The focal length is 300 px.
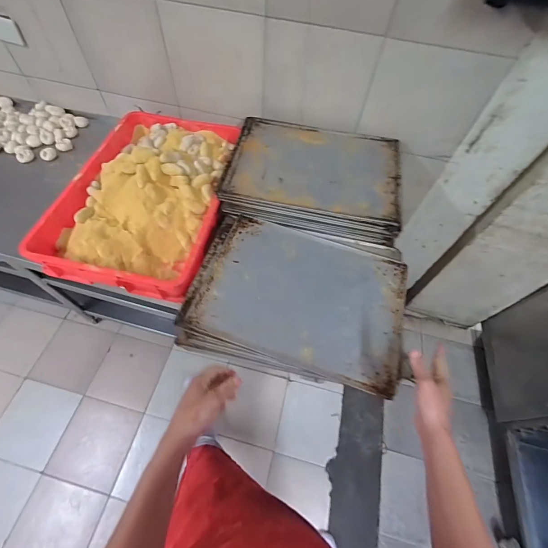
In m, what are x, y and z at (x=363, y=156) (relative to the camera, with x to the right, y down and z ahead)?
(0.257, -0.344, 0.855)

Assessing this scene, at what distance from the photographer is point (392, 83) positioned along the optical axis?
30.65 inches

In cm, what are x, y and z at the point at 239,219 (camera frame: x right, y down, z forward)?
(-9.2, -14.9, 80.1)

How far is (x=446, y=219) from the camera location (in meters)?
1.100

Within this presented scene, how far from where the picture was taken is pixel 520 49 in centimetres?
65.5

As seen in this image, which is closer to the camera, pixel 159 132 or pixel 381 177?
pixel 381 177

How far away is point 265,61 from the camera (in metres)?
0.803

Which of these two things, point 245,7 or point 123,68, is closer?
point 245,7

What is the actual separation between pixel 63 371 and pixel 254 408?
0.929 meters

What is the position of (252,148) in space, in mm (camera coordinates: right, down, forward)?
(-62, -360, 836)

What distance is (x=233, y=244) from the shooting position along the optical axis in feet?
2.530

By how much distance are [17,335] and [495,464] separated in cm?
227.5

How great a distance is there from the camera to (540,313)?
1139mm

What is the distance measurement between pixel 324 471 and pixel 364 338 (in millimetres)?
946

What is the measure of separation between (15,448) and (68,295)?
65.9cm

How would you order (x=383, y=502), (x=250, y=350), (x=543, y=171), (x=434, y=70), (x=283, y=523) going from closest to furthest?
(x=283, y=523) < (x=250, y=350) < (x=434, y=70) < (x=543, y=171) < (x=383, y=502)

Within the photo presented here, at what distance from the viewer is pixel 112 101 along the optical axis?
1.029 metres

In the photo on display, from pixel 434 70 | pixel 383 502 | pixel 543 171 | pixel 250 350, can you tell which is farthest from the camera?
pixel 383 502

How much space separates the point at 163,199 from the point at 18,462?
1313 millimetres

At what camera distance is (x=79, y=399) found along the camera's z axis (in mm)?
1417

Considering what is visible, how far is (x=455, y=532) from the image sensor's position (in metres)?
0.407

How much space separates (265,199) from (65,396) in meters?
1.372
